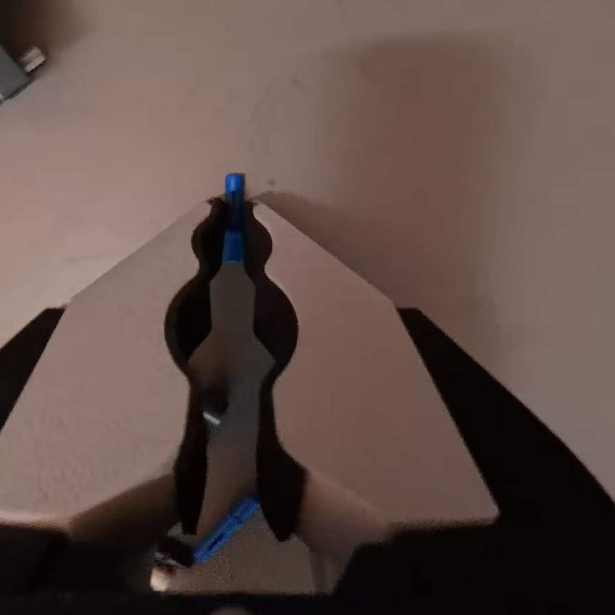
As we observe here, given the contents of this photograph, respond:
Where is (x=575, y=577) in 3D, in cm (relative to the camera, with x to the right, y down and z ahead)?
(2.8, 2.8, 6.6)

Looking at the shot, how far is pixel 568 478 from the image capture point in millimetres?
76

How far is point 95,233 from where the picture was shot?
14.6 cm

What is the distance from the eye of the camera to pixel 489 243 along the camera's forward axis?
6.37 inches

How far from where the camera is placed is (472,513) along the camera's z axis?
2.77 inches

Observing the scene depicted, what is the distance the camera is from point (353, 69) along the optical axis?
150 mm

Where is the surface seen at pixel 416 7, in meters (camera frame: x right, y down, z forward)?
(0.029, -0.083, 0.149)

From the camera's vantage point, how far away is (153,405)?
7.8cm

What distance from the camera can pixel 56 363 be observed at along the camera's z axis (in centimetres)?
8.2

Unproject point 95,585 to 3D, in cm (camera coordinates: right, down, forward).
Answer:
(-2.3, 2.9, 5.7)

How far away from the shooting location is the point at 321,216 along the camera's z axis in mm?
154

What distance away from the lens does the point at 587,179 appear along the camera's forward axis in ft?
0.534
